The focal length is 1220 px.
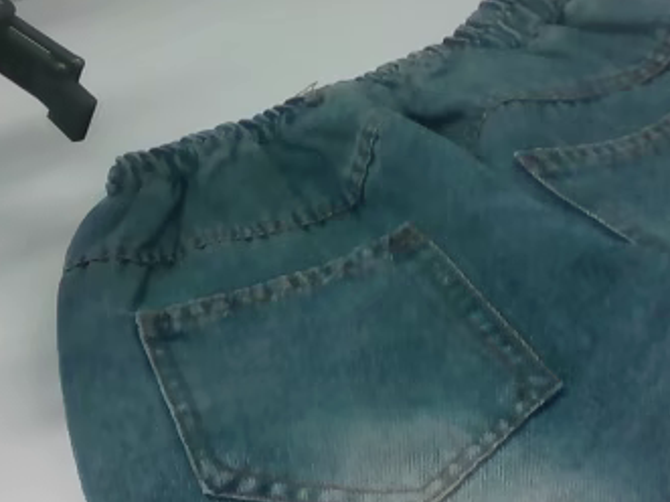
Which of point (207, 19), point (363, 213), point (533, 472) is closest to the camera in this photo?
point (533, 472)

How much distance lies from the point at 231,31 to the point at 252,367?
0.32 metres

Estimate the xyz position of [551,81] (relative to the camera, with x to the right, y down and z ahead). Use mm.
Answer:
(96, -75, 555)

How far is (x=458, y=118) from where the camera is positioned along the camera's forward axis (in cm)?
54.5

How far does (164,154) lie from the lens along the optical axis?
21.99 inches

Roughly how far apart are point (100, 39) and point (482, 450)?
44.5 cm

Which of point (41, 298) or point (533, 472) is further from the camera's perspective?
point (41, 298)

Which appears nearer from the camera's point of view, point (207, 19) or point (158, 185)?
point (158, 185)

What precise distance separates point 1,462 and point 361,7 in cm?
37.7

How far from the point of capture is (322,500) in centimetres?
38.5

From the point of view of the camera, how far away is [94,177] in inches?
23.12

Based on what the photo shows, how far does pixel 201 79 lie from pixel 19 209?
13.5 cm

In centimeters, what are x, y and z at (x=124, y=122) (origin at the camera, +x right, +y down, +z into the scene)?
(-10.9, -6.7, 62.9)

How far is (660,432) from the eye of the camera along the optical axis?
0.37 meters

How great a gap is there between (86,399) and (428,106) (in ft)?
0.69

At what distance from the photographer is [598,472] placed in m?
0.37

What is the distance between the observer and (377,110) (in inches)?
21.53

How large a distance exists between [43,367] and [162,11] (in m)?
0.36

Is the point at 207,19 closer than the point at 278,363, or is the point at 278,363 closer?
the point at 278,363

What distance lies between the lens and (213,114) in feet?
2.03

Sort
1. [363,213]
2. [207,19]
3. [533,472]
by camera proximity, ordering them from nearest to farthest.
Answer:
[533,472] → [363,213] → [207,19]

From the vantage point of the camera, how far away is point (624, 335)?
1.333ft

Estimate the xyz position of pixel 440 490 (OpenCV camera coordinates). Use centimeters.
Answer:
(3.2, 7.3, 38.1)
